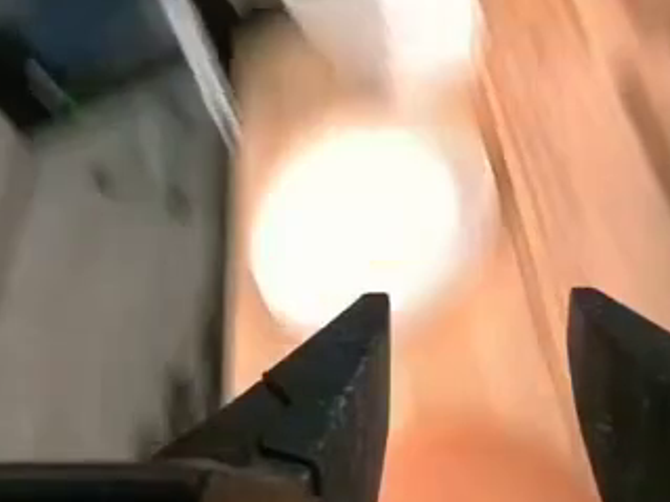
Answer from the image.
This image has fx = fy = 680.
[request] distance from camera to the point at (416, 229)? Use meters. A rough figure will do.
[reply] I'd estimate 0.48 m.
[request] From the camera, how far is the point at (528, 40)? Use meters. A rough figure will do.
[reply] Depth: 0.52 m.
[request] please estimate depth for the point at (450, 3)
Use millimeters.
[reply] The camera is 494 mm from the point at (450, 3).
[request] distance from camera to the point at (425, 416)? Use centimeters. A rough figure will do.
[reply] Approximately 41 cm.
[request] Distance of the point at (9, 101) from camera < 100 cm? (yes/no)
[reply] Yes.
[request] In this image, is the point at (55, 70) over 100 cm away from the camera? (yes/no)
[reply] No.
